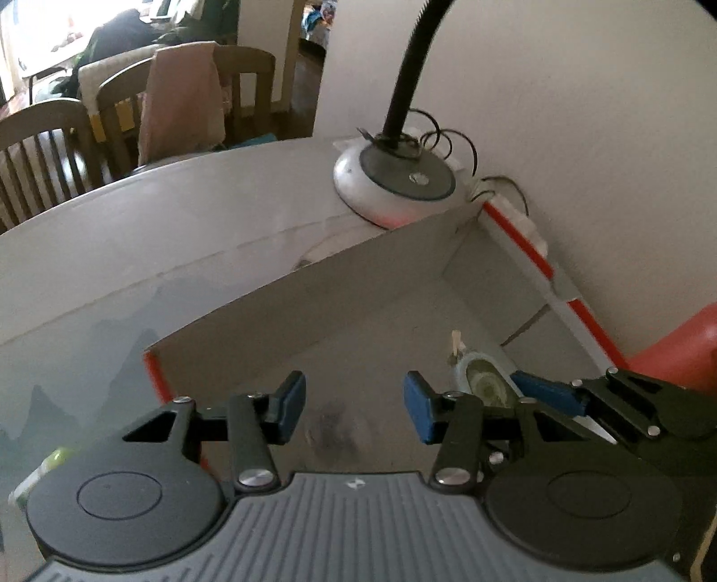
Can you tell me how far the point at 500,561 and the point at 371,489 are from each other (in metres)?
0.029

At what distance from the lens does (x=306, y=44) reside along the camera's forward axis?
2.402m

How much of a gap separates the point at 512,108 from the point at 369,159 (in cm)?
25.7

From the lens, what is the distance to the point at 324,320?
0.808ft

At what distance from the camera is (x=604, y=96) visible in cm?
28.0

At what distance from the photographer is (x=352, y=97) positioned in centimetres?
72.4

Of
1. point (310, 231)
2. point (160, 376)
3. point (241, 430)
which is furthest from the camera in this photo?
point (310, 231)

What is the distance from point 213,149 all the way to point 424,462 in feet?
2.739

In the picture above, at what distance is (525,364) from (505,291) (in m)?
0.075

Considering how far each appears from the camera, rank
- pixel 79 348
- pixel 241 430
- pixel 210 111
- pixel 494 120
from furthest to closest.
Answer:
pixel 210 111 → pixel 494 120 → pixel 79 348 → pixel 241 430

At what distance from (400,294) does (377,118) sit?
557 millimetres

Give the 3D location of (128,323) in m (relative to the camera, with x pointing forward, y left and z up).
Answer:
(0.243, 0.197, -0.021)

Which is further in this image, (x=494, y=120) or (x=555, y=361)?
(x=494, y=120)

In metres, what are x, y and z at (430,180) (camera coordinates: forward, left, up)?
(0.377, -0.089, 0.141)

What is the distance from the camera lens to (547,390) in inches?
7.89

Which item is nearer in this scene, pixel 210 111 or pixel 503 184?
pixel 503 184

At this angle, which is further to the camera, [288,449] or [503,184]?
[503,184]

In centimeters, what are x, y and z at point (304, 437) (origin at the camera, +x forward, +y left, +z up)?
(22.6, 3.7, -10.0)

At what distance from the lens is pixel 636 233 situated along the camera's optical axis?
32.1 cm

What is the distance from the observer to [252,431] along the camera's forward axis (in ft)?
0.259

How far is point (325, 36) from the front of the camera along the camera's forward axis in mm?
2210

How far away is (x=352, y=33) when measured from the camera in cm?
61.6

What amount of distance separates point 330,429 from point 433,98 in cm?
57.9
